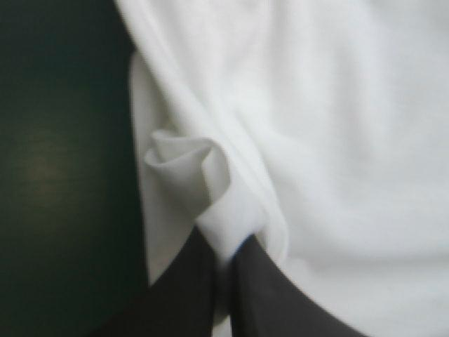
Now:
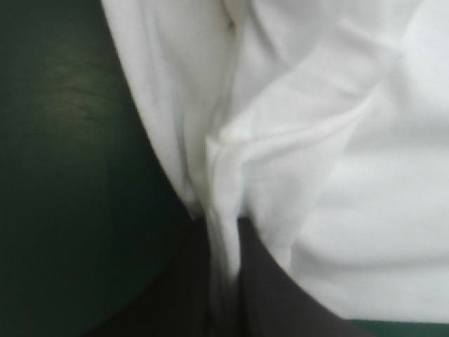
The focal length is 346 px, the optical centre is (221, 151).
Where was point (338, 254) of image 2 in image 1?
out of view
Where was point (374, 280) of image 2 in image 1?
out of view
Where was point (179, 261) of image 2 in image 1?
on the gripper
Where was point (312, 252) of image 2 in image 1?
out of view
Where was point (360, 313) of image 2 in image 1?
out of view
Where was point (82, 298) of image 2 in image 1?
out of view
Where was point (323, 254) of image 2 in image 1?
out of view
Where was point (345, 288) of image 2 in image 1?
out of view
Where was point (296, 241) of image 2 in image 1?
out of view
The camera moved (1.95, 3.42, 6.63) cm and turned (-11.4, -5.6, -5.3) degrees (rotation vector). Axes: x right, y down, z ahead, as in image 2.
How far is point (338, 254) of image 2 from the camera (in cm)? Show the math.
Same point in image 1: out of view, so can't triangulate
Depth ≈ 11.0 cm
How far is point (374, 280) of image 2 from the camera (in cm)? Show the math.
Same point in image 1: out of view, so can't triangulate
Depth ≈ 11.7 cm
